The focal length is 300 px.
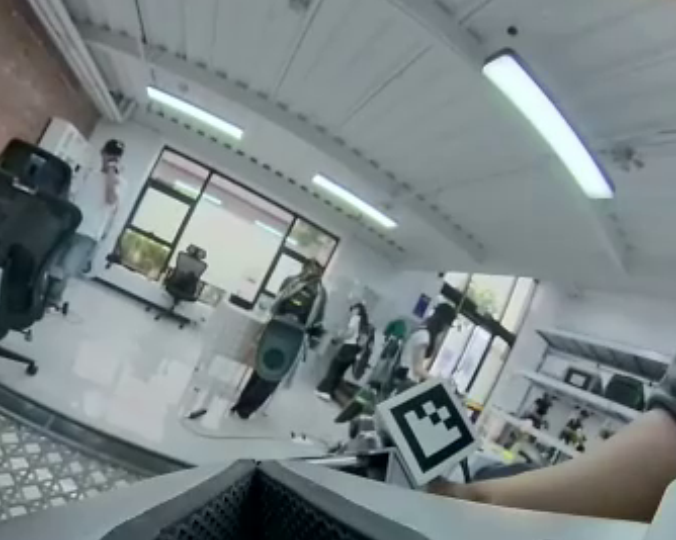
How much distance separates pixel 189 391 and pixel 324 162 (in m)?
3.332

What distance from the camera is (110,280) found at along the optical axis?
3.872 m

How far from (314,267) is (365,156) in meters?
1.725

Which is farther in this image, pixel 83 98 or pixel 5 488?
pixel 83 98

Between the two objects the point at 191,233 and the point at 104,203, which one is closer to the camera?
the point at 104,203

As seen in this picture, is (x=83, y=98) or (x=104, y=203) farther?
(x=83, y=98)

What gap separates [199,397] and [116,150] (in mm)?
2301

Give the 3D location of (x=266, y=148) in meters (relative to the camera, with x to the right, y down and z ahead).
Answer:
(-0.985, -1.817, 4.365)

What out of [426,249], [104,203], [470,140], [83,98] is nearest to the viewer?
[104,203]

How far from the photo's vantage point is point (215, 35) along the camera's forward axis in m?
2.350

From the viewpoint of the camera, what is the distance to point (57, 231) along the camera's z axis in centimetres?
93.6

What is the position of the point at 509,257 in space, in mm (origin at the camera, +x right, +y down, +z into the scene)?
(2438, -211, 4380)

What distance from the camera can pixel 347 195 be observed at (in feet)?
13.004

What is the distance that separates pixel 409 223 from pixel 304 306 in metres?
2.787

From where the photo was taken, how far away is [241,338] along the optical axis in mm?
2437

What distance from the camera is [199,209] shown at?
4.563m

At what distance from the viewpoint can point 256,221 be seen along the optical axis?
4928 mm

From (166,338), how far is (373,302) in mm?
3665

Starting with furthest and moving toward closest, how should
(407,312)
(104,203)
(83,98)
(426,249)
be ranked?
(407,312) > (426,249) > (83,98) > (104,203)

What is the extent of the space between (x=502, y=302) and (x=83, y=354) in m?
6.767

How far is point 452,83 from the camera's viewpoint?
218.9 cm

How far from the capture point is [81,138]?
3189 millimetres

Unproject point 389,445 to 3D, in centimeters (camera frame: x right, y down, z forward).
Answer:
(4.5, 13.1, 21.6)
